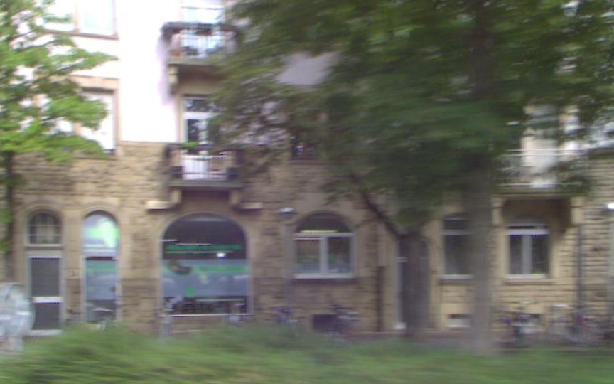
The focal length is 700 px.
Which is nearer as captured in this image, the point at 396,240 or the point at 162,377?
the point at 162,377

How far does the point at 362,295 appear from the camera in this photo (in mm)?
22092

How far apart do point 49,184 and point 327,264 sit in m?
8.84

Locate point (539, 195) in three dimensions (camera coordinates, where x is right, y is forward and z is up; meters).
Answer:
(7.12, 21.79, -0.15)

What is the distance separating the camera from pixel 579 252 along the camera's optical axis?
22.4 meters

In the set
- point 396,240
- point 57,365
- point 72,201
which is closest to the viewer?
point 57,365

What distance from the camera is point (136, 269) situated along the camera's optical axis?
830 inches

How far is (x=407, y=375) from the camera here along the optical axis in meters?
6.52

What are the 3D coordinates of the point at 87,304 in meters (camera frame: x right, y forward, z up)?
(-7.18, 22.33, -3.51)

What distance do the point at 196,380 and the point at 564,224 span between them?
18.2 m

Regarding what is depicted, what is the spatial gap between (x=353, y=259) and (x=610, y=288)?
807cm

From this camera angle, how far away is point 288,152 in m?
19.9

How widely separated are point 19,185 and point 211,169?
6.08 metres

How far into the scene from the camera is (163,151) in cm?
2182

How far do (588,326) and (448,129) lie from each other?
13.0 meters

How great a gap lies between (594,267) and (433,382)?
57.9 feet

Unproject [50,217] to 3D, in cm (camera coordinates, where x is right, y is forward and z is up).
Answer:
(-767, 2071, -73)

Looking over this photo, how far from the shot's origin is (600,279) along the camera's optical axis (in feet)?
72.5

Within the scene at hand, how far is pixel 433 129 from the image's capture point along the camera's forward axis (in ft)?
22.1

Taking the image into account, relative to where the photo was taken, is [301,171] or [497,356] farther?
[301,171]

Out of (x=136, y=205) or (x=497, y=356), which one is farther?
(x=136, y=205)

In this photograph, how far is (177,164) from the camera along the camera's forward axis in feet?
71.6

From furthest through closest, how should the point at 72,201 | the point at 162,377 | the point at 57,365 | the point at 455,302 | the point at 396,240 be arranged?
the point at 455,302 > the point at 72,201 > the point at 396,240 > the point at 57,365 > the point at 162,377
